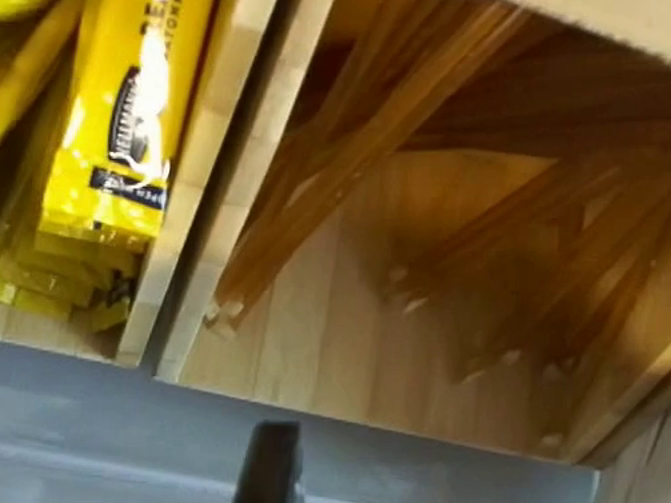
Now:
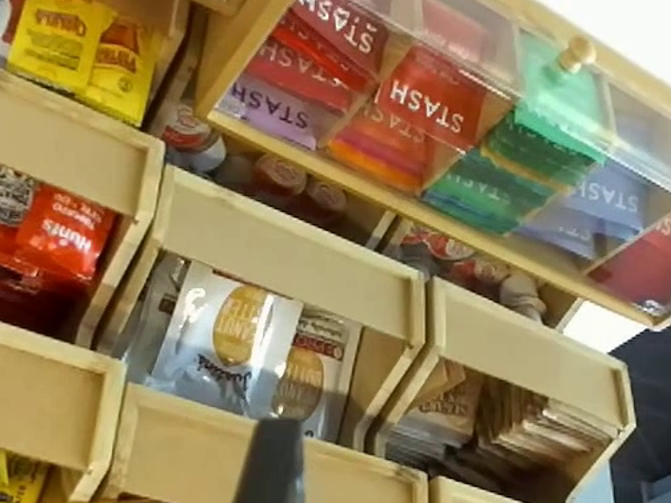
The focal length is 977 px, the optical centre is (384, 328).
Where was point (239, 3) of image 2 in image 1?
out of view
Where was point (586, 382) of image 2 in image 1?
out of view
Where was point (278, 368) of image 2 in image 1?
out of view
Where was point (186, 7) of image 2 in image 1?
out of view
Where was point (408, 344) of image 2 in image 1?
out of view
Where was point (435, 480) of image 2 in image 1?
out of view
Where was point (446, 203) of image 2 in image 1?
out of view
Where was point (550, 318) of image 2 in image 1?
out of view
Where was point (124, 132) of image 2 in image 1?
out of view
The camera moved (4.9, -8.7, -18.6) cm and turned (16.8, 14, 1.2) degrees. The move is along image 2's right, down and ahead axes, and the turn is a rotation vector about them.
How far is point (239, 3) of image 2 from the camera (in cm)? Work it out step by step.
In image 1: out of view, so can't triangulate
Depth ~ 51.2 cm
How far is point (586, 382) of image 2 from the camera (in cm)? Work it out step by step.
In image 1: out of view, so can't triangulate
Depth ~ 63.0 cm
